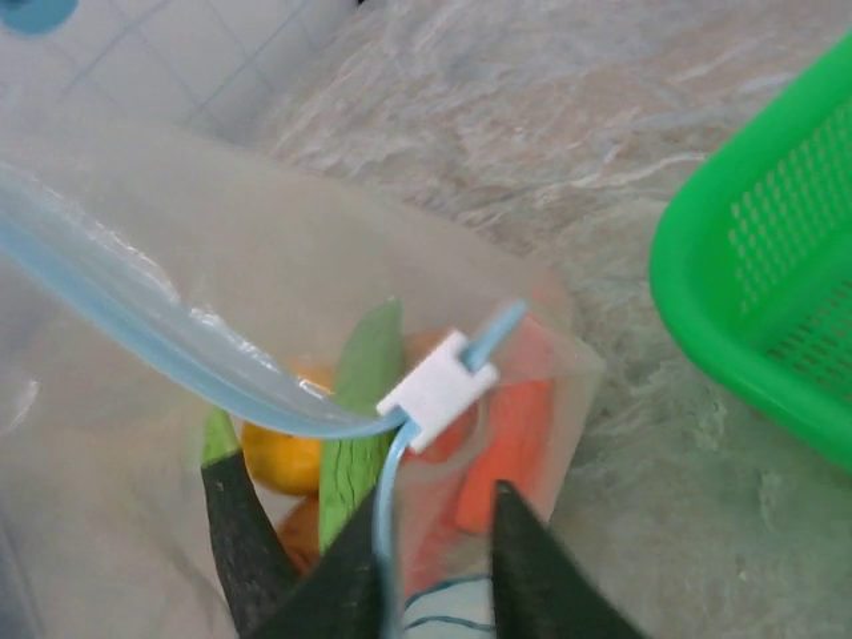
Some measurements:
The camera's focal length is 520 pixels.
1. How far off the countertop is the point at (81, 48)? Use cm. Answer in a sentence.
The point at (81, 48) is 14.1cm above the countertop.
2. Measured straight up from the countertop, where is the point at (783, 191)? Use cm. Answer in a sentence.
The point at (783, 191) is 6.9cm above the countertop.
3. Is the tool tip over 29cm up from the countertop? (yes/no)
No.
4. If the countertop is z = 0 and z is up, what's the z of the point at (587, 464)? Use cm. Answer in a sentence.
Measured up from the countertop, the point at (587, 464) is at 0.0cm.
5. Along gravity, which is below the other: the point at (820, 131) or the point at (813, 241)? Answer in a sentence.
The one that's lower is the point at (813, 241).
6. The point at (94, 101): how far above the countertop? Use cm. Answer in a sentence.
The point at (94, 101) is 10.0cm above the countertop.
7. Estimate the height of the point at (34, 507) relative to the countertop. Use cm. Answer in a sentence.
Measured up from the countertop, the point at (34, 507) is at 0.0cm.
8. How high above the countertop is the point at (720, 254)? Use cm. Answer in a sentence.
The point at (720, 254) is 7.3cm above the countertop.
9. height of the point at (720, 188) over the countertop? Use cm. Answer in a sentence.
Measured up from the countertop, the point at (720, 188) is at 9.5cm.
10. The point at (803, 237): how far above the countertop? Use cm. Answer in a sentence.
Relative to the countertop, the height of the point at (803, 237) is 3.2cm.
